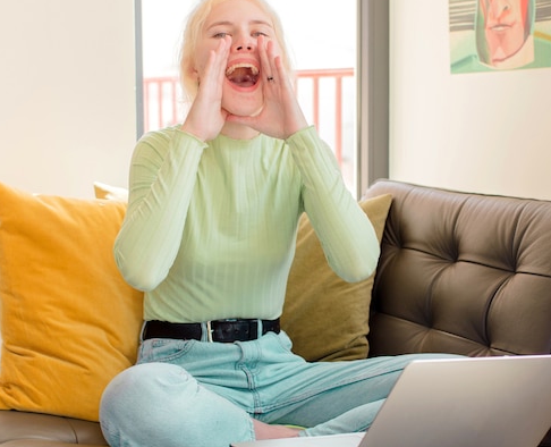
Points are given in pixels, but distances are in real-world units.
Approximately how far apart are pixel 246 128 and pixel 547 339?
72cm

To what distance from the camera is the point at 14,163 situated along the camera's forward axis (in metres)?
2.74

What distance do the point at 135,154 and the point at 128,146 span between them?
948 millimetres

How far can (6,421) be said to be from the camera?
1954mm

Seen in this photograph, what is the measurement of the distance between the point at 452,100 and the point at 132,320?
4.10ft

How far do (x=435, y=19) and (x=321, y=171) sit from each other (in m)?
1.23

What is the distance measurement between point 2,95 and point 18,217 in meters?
0.70

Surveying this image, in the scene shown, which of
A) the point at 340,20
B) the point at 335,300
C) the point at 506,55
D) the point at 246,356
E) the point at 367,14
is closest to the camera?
the point at 246,356

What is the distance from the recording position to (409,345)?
2194 millimetres

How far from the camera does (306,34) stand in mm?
4986

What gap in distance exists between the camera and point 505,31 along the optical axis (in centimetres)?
263

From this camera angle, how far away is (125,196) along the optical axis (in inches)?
94.5

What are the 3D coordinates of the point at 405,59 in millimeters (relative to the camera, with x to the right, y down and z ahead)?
(407, -513, 3142)

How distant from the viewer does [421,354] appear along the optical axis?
1.91 meters

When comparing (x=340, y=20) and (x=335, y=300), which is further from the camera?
(x=340, y=20)

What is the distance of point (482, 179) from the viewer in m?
2.76

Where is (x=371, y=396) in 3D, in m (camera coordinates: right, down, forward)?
(0.18, 0.32, 1.84)

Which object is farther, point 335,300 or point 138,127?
point 138,127

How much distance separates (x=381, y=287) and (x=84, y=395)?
729mm

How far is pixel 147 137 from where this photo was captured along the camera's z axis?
6.63 ft

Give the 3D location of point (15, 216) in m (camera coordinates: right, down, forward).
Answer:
(-0.55, -0.02, 2.12)

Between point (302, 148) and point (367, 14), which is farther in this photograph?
point (367, 14)

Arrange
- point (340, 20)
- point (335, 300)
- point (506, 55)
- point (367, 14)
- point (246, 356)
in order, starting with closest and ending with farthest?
1. point (246, 356)
2. point (335, 300)
3. point (506, 55)
4. point (367, 14)
5. point (340, 20)
